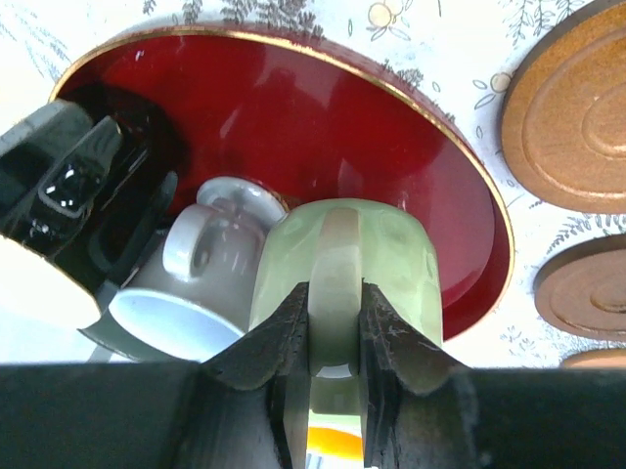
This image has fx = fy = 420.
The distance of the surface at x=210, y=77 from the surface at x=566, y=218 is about 20.9 centimetres.
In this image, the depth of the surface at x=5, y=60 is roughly 25.6 centimetres.
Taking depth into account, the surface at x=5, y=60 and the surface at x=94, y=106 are 8.1 centimetres apart.
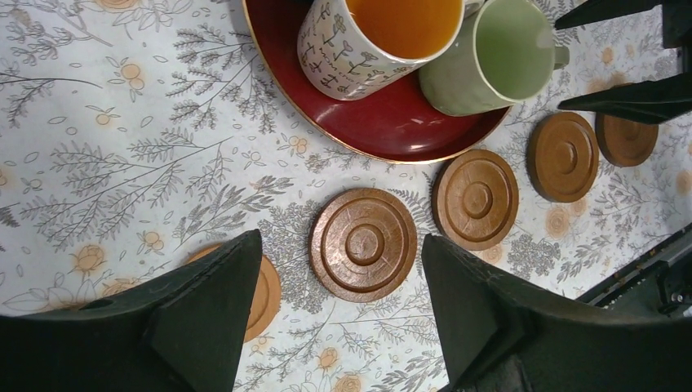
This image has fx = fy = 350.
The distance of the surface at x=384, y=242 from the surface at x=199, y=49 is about 23.6 centimetres.
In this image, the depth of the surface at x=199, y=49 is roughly 28.6 centimetres.
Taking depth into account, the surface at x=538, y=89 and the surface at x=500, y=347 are 28.0 centimetres apart.
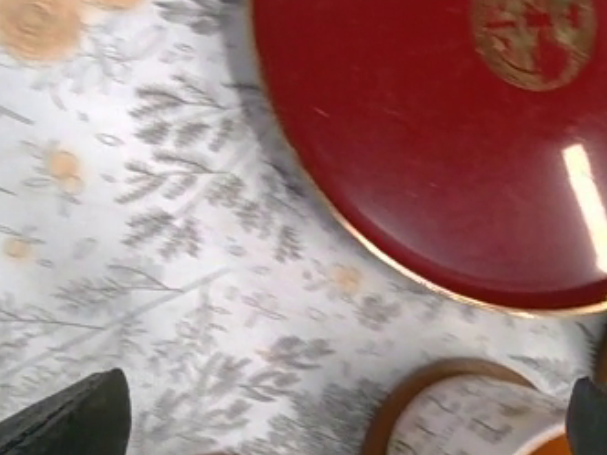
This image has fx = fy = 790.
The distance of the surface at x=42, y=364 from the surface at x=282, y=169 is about 14.4 centimetres.
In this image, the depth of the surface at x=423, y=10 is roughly 39.7 centimetres.
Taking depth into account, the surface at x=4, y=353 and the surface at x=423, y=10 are 25.7 centimetres apart.
